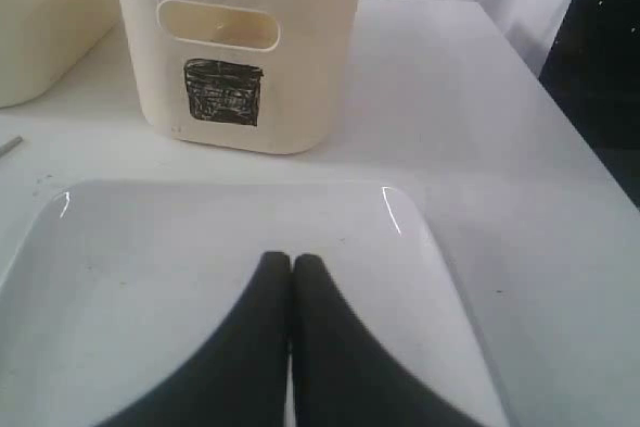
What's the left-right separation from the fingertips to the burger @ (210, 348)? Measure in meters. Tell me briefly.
This photo doesn't show any burger.
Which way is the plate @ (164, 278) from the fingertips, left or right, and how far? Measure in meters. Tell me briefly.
Estimate: 0.074 m to the left.
